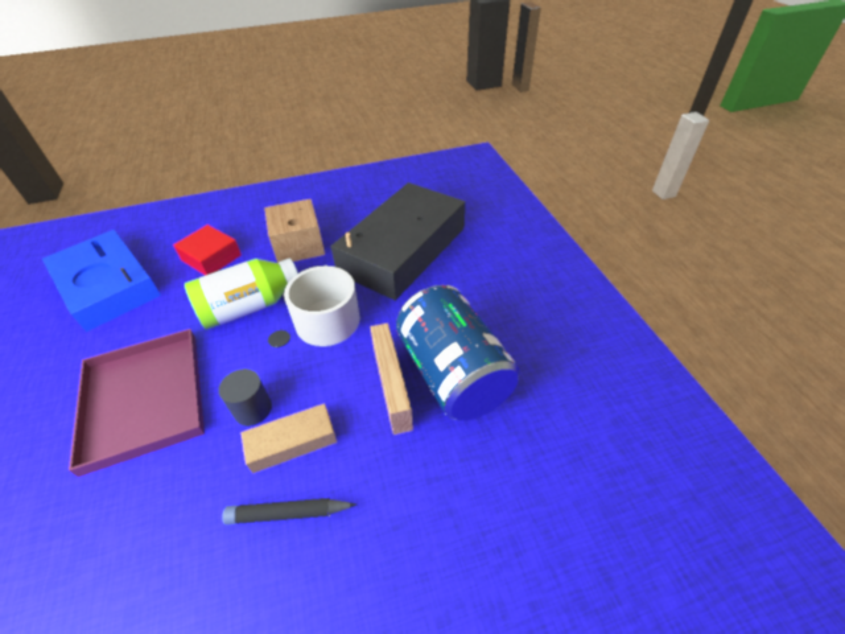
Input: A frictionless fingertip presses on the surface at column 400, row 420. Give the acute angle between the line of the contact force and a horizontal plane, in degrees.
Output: 0°.
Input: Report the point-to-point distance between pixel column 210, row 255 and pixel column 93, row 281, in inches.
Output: 5 inches.
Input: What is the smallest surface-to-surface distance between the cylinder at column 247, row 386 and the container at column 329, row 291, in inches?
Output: 3 inches.
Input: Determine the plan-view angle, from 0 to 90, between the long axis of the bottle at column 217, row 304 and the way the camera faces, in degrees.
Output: 62°.
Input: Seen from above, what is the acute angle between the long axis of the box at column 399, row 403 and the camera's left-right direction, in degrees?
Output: 76°.
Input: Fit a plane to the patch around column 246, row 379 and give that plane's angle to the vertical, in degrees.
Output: 90°.
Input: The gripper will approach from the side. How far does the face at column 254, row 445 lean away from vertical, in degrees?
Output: 90°.
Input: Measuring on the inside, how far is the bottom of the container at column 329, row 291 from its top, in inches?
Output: 2 inches.
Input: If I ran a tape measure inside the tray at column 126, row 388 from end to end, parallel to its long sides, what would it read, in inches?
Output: 5 inches.
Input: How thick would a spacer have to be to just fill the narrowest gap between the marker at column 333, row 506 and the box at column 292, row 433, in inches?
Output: 1 inch.
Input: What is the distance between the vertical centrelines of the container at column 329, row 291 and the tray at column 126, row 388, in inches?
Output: 8 inches.
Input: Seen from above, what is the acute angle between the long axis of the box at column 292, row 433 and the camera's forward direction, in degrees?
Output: 69°.
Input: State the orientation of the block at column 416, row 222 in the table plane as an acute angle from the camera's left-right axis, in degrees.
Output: 57°.
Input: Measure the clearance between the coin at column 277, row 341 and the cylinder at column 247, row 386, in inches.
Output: 2 inches.
